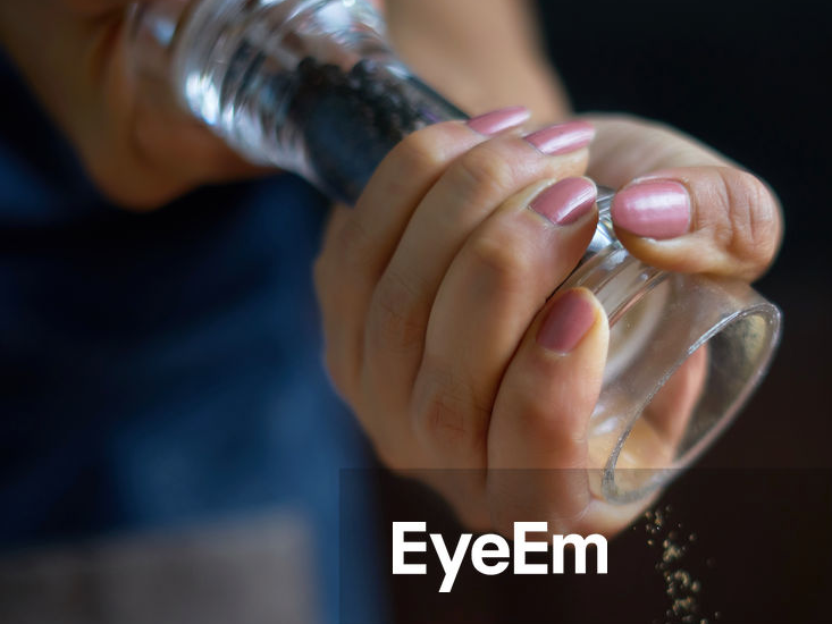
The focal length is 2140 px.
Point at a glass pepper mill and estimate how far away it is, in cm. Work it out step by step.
Location: (369, 101)
Opposite edges: (165, 1), (731, 414)
Size in pixels = √((731 - 165)² + (414 - 1)²) = 701 px
Physical size ≈ 15.9 cm
Distance = focal length × physical size / size in pixels = 2140 × 15.9 / 701 = 48.5 cm
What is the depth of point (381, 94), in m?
0.47
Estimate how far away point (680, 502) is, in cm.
49.9
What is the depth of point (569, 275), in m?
0.45
